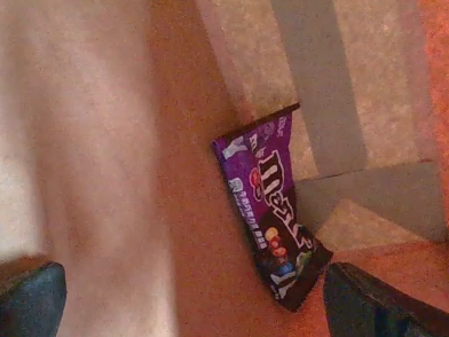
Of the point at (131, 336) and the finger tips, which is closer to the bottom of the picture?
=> the point at (131, 336)
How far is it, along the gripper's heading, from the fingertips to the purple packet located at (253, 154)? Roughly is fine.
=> 114 mm
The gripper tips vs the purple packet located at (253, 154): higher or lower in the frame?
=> lower
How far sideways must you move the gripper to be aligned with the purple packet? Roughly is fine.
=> 30 mm to the right
